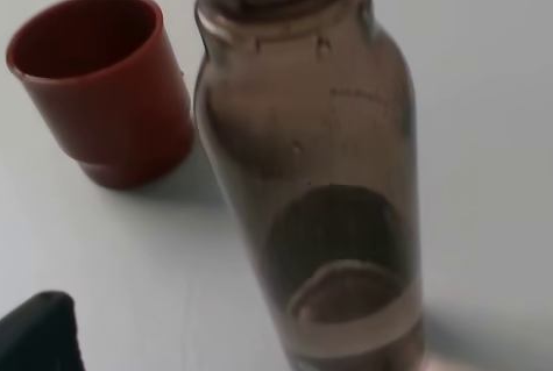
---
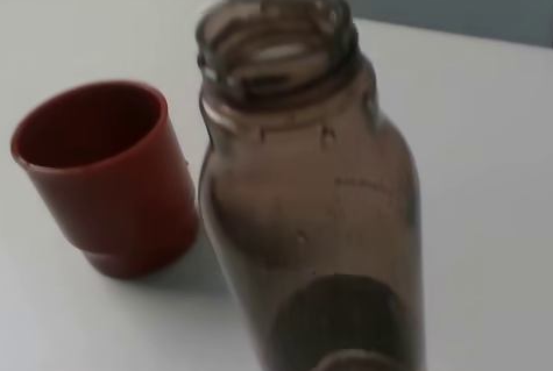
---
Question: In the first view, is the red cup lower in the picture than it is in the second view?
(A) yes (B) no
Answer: (B)

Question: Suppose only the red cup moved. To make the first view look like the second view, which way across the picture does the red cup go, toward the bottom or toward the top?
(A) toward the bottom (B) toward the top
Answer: (A)

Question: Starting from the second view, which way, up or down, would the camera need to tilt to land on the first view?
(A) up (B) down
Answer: (B)

